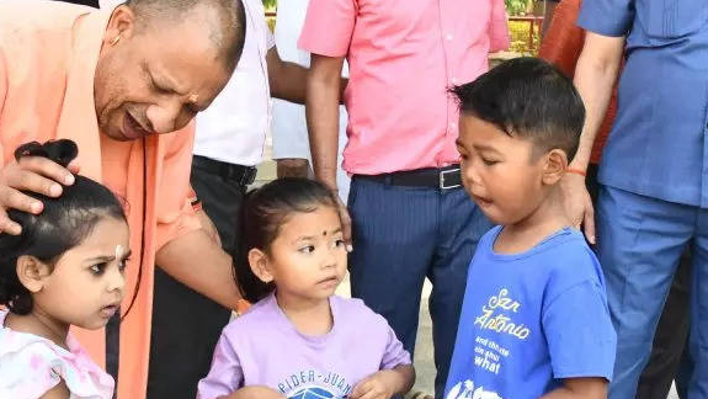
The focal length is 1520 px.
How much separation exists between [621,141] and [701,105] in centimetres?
25

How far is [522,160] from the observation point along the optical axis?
10.3 feet

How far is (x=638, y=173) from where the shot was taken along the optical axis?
4.22 m

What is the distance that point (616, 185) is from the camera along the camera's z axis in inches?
168

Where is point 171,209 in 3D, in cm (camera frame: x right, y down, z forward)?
(-37, 2, 310)

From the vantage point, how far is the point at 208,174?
169 inches

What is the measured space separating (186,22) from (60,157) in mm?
331

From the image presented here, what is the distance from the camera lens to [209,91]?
2647 mm

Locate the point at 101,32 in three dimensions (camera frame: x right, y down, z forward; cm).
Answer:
(-45, -29, 266)

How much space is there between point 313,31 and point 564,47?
2.57ft

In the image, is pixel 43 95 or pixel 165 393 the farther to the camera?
pixel 165 393

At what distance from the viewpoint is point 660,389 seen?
5.23 m

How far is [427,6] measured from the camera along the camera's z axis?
177 inches

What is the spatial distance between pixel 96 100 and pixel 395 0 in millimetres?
1916

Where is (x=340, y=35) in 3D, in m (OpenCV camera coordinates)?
(-0.04, -0.49, 4.53)

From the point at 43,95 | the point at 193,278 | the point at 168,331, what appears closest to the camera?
the point at 43,95

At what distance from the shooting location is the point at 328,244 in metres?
3.29

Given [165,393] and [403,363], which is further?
[165,393]

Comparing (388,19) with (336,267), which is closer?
(336,267)

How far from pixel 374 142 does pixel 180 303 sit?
2.57 feet

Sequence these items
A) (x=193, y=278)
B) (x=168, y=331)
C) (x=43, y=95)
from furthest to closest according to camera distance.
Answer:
(x=168, y=331) → (x=193, y=278) → (x=43, y=95)

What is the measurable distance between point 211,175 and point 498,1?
1095 millimetres

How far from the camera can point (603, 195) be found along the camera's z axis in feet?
14.3
